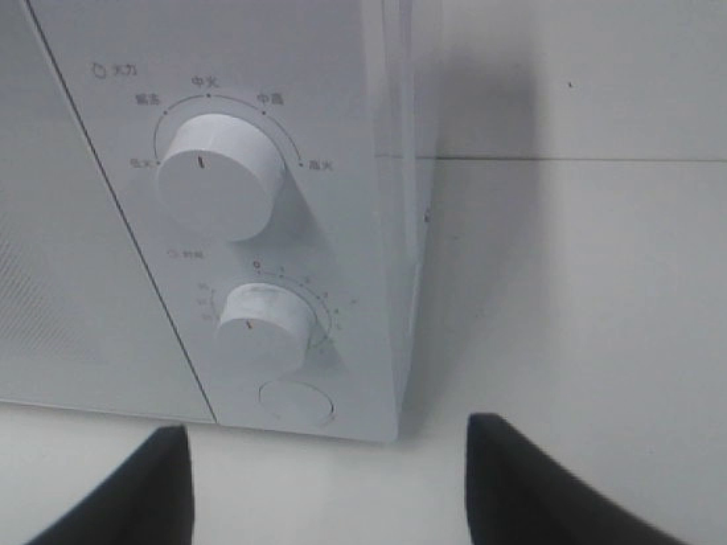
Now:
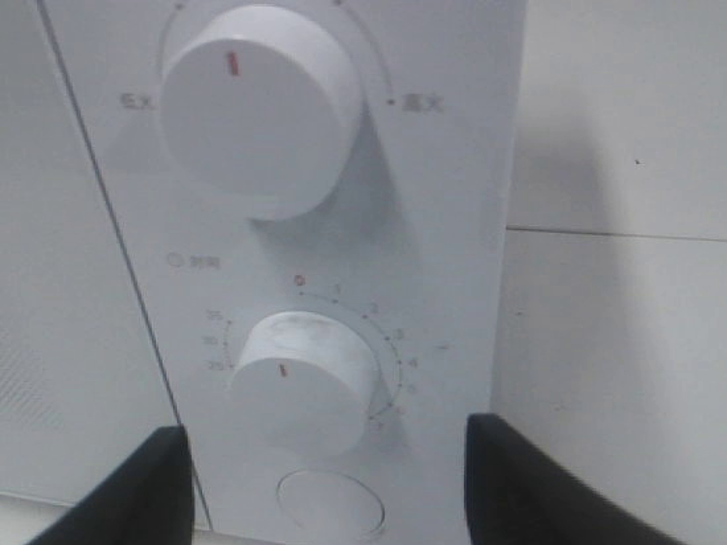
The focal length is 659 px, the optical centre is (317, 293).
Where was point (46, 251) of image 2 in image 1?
[84, 249]
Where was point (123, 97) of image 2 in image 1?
[131, 160]
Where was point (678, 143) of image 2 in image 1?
[611, 63]
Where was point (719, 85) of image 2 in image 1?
out of view
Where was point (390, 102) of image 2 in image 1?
[300, 165]
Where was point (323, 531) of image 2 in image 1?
[293, 419]
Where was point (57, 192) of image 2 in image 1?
[89, 214]
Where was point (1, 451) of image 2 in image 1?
[58, 376]
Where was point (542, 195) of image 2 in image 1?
[484, 123]
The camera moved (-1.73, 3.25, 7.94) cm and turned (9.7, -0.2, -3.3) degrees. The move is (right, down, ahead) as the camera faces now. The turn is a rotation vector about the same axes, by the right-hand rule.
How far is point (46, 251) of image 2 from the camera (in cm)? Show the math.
Match in image 1: (84, 249)
Lens distortion: small
Without the rotation = (84, 249) rotated by (-9.7, 0.2, 3.3) degrees = (86, 347)
Shift in y = 347 - 251 = 96 px
Pixels from centre = 347 - 293 = 54 px
Depth = (focal length × move down - pixels from centre × move ahead) / shift = (659 × 3.25 - 54 × 7.94) / 96 = (2141.75 - 428.76) / 96 = 1712.99 / 96 = 17.8 cm
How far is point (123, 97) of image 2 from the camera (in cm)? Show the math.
Match in image 1: (131, 160)
Lens distortion: small
Without the rotation = (131, 160) rotated by (-9.7, 0.2, 3.3) degrees = (142, 263)
Shift in y = 263 - 97 = 166 px
Pixels from centre = 263 - 293 = -30 px
Depth = (focal length × move down - pixels from centre × move ahead) / shift = (659 × 3.25 - (-30) × 7.94) / 166 = (2141.75 - (-238.2)) / 166 = 2379.95 / 166 = 14.3 cm
